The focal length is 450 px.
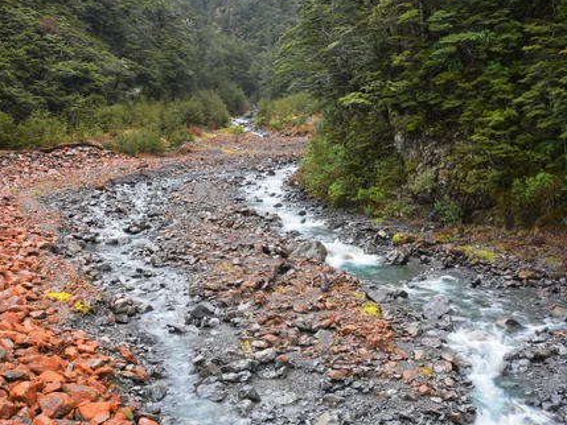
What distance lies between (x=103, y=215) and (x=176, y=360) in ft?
36.3

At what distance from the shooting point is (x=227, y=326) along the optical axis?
893 centimetres

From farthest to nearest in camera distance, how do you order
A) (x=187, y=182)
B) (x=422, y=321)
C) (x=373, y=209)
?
(x=187, y=182) → (x=373, y=209) → (x=422, y=321)

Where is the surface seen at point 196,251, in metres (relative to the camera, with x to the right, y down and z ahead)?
(-2.52, 1.12, 13.03)

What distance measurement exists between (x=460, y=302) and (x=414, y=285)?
49.7 inches

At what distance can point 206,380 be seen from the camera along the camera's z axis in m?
7.16

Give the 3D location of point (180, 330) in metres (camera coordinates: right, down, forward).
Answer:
(-2.00, 2.30, 8.80)

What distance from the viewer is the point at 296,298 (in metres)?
9.98

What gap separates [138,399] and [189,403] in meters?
0.74

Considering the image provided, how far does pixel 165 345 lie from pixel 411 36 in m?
13.8

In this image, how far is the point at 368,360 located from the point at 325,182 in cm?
1252

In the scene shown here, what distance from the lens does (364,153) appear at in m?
18.5

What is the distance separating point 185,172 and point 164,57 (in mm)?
31056

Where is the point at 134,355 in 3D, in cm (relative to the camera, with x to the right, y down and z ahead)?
(-250, 240, 760)

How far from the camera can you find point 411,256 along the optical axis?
43.4 feet

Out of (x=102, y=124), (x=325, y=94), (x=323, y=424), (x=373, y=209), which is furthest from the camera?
(x=102, y=124)

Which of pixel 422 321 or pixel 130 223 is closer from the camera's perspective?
pixel 422 321

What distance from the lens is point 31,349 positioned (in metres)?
6.41

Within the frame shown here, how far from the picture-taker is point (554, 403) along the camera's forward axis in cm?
676

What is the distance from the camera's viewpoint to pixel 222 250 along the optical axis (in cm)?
1306

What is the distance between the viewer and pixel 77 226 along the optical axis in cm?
1521

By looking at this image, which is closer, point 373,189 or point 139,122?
point 373,189

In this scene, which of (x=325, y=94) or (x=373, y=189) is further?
(x=325, y=94)
